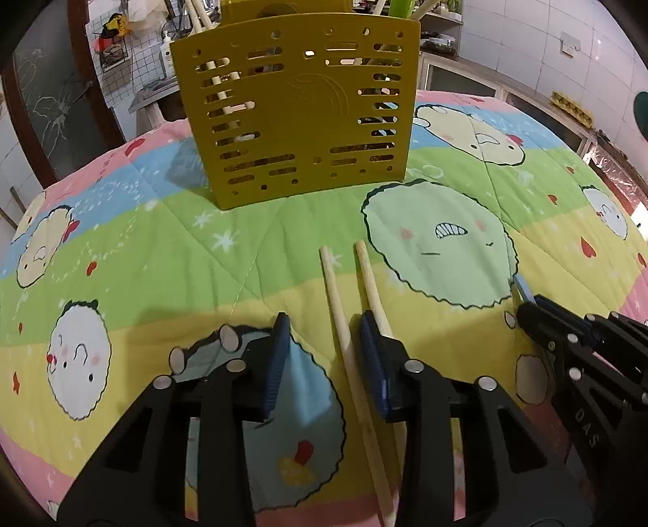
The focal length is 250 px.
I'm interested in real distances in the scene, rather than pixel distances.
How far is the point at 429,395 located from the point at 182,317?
12.8cm

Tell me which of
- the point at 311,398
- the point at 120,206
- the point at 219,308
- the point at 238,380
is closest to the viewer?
the point at 238,380

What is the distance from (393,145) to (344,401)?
16.9 cm

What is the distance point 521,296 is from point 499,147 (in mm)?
204

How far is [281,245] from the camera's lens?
0.151m

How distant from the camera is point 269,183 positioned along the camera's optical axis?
0.170 meters

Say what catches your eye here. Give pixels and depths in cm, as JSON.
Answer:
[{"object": "yellow utensil holder", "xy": [297, 109], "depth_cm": 13.3}]

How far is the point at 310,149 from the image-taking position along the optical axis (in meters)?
0.157

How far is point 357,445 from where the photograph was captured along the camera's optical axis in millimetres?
86

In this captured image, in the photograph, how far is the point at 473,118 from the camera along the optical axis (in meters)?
0.267

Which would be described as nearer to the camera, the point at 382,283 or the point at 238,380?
the point at 238,380

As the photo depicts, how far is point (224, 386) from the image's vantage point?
0.219 ft

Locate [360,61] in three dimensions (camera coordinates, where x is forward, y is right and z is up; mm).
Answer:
(114, 21, 117)

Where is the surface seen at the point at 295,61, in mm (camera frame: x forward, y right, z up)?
(108, -16, 110)

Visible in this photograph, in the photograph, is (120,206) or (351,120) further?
(120,206)

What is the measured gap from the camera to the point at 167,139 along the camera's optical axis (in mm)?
250

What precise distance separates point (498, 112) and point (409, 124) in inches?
12.80

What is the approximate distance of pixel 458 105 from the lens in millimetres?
296
